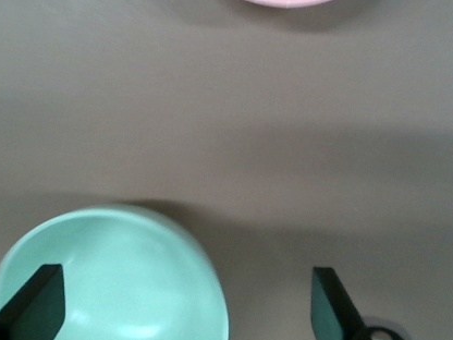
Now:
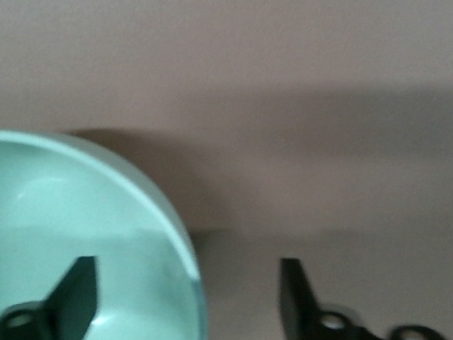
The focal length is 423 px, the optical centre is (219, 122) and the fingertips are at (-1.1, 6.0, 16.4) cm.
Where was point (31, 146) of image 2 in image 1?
[106, 218]
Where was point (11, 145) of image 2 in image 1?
[96, 218]
